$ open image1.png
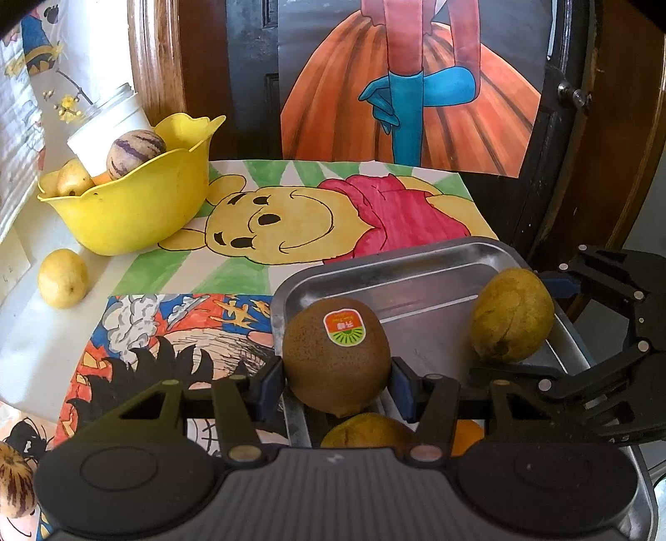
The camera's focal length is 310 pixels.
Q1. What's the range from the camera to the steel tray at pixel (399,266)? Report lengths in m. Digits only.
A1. 0.234

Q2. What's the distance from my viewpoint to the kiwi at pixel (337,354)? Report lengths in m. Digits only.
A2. 0.133

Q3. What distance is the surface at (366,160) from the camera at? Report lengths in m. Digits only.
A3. 0.631

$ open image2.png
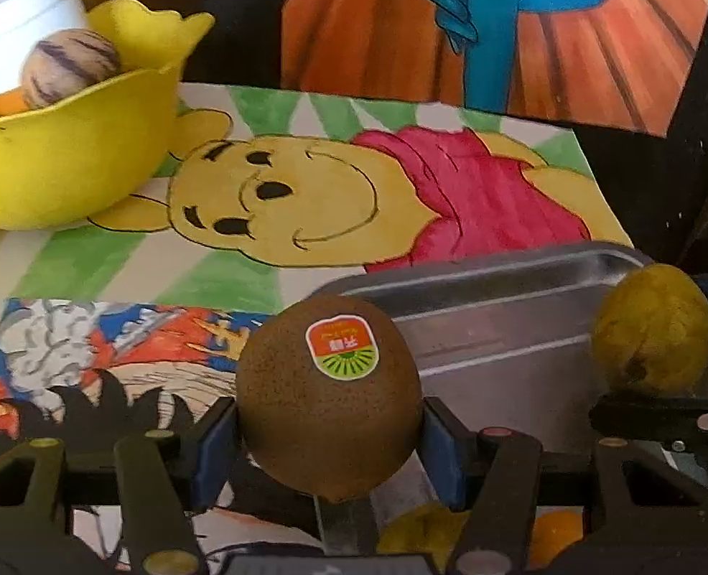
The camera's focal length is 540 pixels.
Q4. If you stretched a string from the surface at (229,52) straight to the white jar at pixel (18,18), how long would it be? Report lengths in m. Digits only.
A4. 0.439

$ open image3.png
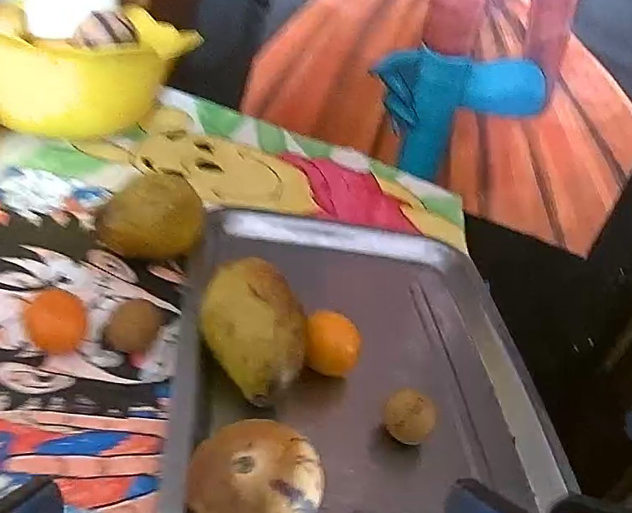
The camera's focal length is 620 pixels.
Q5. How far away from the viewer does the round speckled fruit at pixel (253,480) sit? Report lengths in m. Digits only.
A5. 0.208

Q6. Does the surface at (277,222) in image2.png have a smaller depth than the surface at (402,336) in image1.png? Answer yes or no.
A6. no

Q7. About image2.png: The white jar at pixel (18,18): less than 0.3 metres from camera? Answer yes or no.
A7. yes

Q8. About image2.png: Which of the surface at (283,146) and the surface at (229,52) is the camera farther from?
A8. surface at (229,52)

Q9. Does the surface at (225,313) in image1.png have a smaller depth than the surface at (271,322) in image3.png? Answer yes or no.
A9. yes

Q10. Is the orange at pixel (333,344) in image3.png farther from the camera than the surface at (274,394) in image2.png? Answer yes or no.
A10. yes

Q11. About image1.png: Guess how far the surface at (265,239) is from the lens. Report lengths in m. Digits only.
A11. 0.287

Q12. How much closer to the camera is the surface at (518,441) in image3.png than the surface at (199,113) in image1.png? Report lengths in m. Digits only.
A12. 0.060

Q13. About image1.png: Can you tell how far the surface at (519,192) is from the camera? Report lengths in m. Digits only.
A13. 0.695

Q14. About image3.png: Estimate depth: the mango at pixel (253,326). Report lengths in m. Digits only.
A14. 0.285

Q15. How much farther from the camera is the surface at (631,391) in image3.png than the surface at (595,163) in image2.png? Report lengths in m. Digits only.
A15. 0.156

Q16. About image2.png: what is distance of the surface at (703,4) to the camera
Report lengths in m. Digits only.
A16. 0.560

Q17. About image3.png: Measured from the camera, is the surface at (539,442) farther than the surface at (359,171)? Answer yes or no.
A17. no

